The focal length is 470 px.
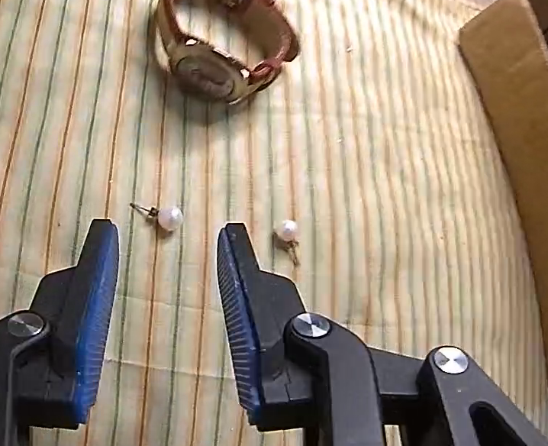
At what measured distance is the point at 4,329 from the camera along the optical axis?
75mm

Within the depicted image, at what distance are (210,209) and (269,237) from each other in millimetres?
26

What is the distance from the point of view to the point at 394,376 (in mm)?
82

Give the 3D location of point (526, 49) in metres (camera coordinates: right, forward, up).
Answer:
(0.153, 0.234, 0.088)

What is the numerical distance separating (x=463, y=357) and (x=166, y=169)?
0.420 ft

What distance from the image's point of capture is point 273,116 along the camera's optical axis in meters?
0.20

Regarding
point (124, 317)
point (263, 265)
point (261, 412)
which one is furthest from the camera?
point (263, 265)

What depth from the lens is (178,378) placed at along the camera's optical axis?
158mm

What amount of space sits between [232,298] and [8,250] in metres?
0.09

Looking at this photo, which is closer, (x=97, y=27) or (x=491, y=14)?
(x=97, y=27)

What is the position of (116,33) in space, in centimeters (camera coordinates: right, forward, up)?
(-6.3, 17.3, 7.7)

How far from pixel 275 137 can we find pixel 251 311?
12.1 cm

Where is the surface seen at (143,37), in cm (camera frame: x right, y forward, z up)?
(-5.3, 17.9, 7.7)

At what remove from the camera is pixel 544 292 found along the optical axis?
261 mm

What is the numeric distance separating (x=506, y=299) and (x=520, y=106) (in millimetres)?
110

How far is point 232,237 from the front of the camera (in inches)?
4.56

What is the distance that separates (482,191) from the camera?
25.8 cm

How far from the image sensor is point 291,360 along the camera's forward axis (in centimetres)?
8.3

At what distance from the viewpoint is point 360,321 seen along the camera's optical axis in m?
0.20

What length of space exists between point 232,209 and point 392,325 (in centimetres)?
9.1

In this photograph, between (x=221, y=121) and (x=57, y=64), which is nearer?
(x=57, y=64)

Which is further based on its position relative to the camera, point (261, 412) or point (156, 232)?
point (156, 232)

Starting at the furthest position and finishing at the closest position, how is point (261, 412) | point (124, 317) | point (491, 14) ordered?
1. point (491, 14)
2. point (124, 317)
3. point (261, 412)
